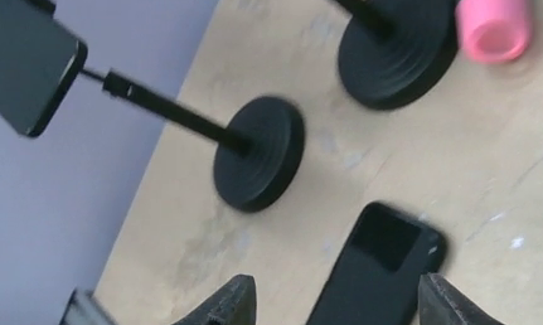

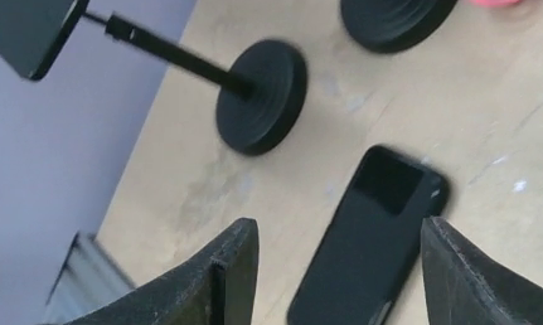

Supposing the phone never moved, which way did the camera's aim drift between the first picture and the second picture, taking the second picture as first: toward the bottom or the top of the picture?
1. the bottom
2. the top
2
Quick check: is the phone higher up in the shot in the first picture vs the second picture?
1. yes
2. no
2
